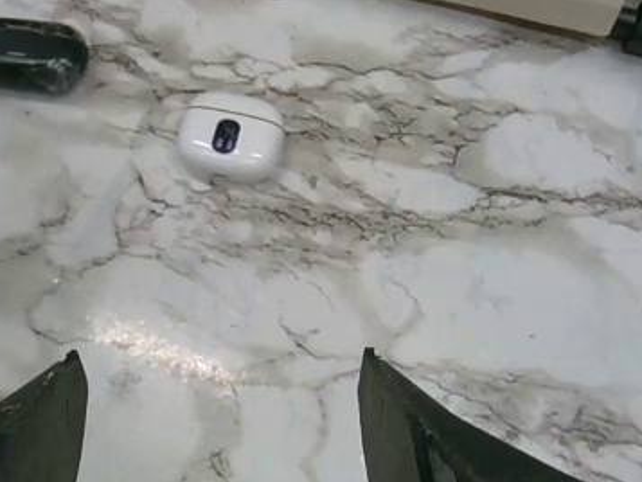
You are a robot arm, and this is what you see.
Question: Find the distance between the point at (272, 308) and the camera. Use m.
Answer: Approximately 0.351 metres

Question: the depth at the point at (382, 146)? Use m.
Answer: Approximately 0.385 metres

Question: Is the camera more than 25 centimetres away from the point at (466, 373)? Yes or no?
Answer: Yes

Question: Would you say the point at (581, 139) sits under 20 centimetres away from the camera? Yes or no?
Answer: No

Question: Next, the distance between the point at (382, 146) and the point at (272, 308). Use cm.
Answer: Approximately 10.6 centimetres

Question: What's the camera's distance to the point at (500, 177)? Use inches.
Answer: Approximately 15.0 inches

